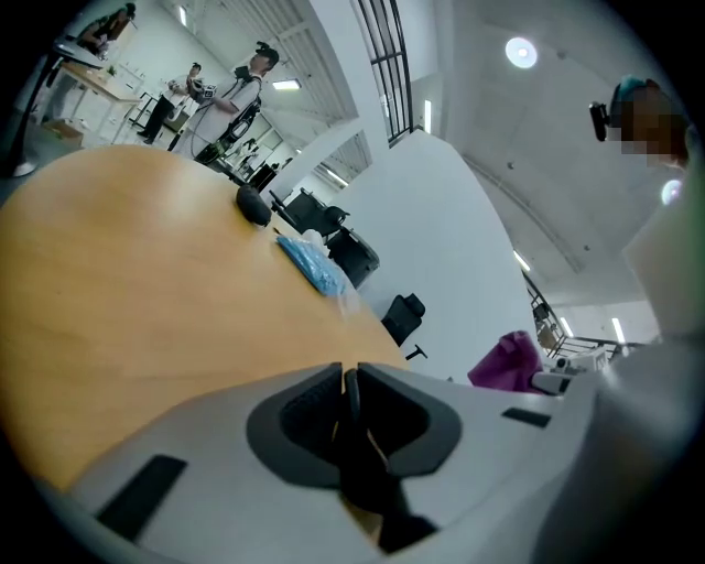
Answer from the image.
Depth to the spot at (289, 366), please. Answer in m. roughly 0.16 meters
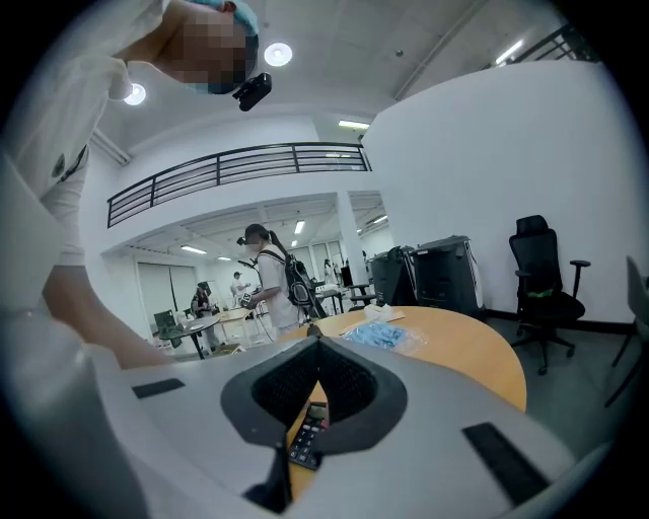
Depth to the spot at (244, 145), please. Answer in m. roughly 2.53 meters
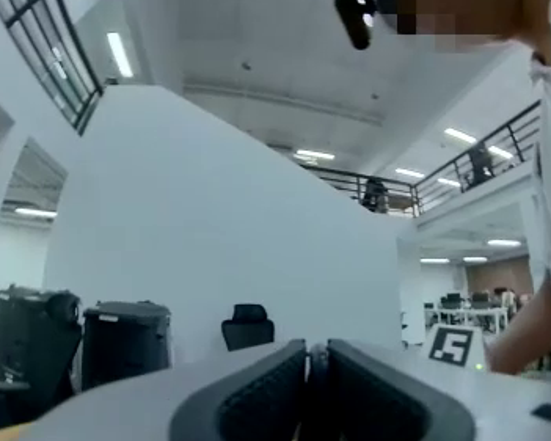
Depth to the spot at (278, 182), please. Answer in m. roughly 2.64 meters
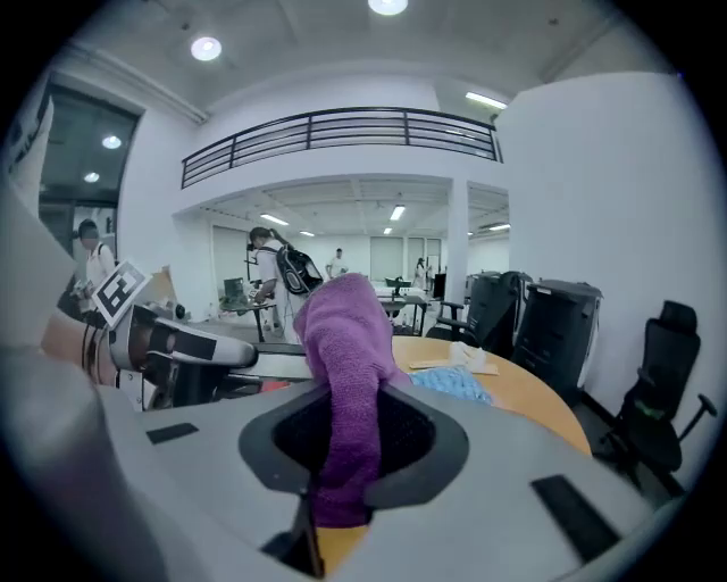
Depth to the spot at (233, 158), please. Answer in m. roughly 2.15 meters
